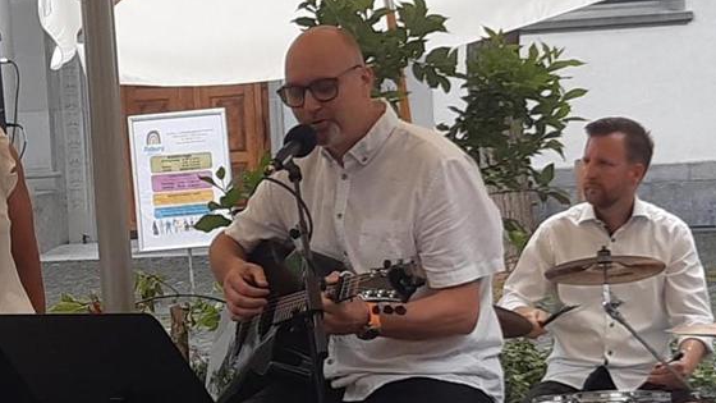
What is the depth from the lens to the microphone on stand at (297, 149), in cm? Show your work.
Edges: (271, 165), (318, 140)
Physical size parallel to the image plane ~ 13.5 cm
Size in pixels = sqrt((318 - 271)**2 + (165 - 140)**2) = 53 px
Focal length ~ 1950 px
Distance = focal length * physical size / size in pixels = 1950 * 13.5 / 53 = 496.7 cm
